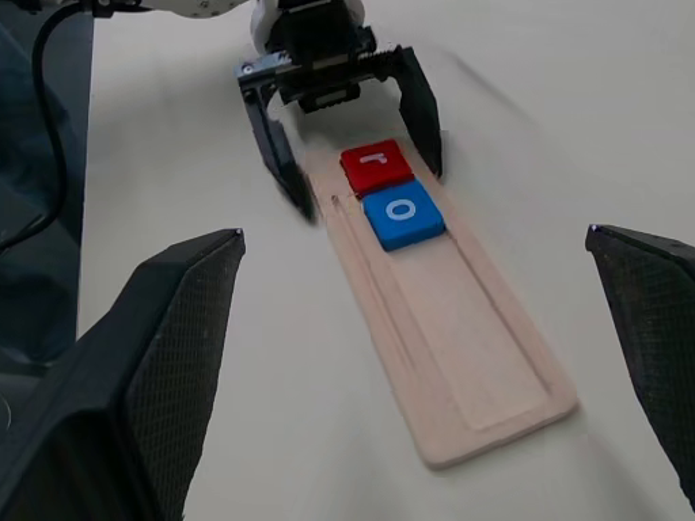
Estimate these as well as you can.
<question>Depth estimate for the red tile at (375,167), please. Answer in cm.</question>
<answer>28.0 cm</answer>
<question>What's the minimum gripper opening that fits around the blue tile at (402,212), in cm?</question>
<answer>3.1 cm</answer>
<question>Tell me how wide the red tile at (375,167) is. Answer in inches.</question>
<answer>1.2 in</answer>
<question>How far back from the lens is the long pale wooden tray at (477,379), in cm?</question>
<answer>20.7 cm</answer>
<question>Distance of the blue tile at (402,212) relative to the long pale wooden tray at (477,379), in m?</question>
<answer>0.085 m</answer>
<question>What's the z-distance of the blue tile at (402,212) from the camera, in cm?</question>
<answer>25.7 cm</answer>
